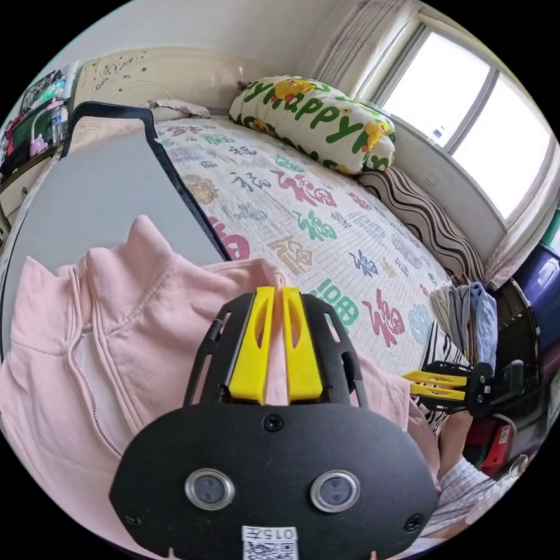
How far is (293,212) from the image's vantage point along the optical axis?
0.587 metres

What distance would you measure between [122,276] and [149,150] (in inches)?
30.10

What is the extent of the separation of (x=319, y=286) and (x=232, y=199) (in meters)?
0.380

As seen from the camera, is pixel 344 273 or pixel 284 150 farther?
pixel 284 150

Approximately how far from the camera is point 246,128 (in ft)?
4.013

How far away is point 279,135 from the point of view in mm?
1185

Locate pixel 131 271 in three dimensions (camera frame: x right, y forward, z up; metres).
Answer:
(-0.270, 0.256, 0.017)

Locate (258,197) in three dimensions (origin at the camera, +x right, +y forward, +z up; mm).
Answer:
(-73, 577, 287)

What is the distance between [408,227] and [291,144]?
1.100m

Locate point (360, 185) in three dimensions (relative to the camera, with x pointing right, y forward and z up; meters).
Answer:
(0.630, 1.195, 0.741)

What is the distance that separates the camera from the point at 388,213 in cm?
105.2

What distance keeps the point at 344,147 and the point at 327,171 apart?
23.3 centimetres

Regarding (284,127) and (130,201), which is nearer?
(130,201)

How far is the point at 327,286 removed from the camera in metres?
0.446

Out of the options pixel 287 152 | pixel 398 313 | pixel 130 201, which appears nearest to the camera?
pixel 130 201

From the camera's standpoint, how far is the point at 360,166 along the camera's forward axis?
3.500 feet

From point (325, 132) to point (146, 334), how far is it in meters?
1.456

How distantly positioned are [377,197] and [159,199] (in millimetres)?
1390

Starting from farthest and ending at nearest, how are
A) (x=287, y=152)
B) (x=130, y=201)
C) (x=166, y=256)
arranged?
(x=287, y=152) → (x=130, y=201) → (x=166, y=256)

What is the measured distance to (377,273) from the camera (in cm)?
56.7

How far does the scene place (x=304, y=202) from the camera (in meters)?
0.661

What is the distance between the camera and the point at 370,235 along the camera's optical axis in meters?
0.716

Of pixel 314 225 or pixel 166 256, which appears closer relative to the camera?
pixel 166 256
